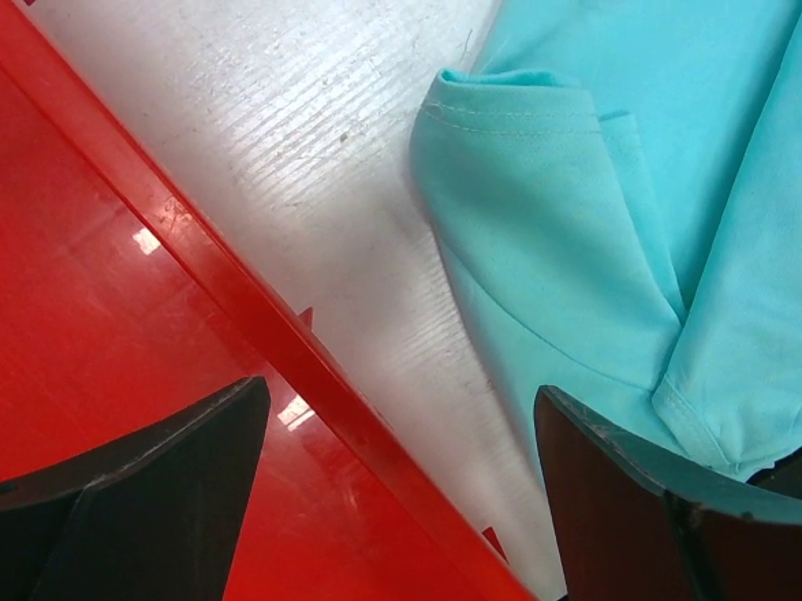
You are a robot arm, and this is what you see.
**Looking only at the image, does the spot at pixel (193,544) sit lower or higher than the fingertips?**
lower

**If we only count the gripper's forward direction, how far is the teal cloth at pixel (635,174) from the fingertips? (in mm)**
125

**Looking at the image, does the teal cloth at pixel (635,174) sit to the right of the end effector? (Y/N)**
Y

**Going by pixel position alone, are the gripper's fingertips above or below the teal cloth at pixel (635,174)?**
below

